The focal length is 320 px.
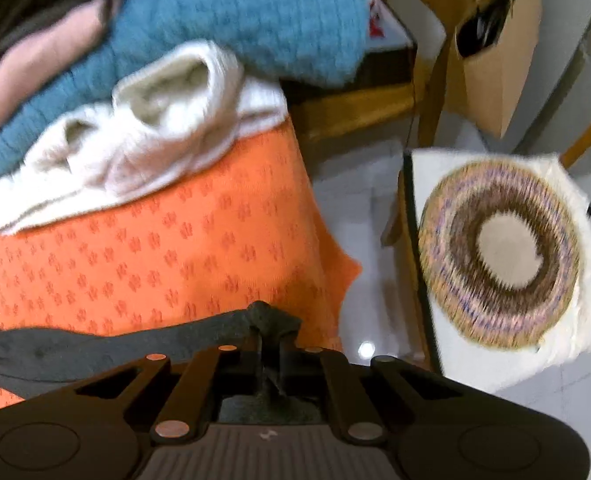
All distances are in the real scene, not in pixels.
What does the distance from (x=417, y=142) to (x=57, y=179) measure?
2.736 ft

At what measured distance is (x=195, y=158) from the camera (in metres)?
0.23

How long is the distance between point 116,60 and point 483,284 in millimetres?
583

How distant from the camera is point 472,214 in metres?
0.54

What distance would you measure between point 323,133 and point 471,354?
50.5 cm

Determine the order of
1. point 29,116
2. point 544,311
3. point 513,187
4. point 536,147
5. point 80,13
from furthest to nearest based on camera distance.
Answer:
point 536,147 → point 513,187 → point 544,311 → point 29,116 → point 80,13

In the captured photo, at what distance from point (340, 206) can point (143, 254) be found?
0.88 metres

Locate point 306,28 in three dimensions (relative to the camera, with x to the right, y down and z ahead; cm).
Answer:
(0.9, -12.7, 16.9)

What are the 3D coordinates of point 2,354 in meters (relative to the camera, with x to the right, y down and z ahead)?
(-0.279, 0.107, 0.209)

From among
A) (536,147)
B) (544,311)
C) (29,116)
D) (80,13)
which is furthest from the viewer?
(536,147)

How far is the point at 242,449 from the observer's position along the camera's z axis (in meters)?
0.05

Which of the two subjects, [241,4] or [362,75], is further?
[362,75]

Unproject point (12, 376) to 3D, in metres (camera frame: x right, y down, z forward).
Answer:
(-0.253, 0.120, 0.196)

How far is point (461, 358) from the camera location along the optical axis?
0.48 m

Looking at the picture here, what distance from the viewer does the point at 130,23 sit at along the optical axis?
5.86 inches

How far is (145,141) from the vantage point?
0.17m

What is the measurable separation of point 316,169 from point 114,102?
0.96 m

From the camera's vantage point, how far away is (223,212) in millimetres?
229

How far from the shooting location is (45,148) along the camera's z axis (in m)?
0.19

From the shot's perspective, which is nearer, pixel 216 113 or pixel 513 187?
pixel 216 113

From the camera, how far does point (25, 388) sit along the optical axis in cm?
18.7

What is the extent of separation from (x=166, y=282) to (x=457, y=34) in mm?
524

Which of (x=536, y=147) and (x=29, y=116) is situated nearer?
(x=29, y=116)
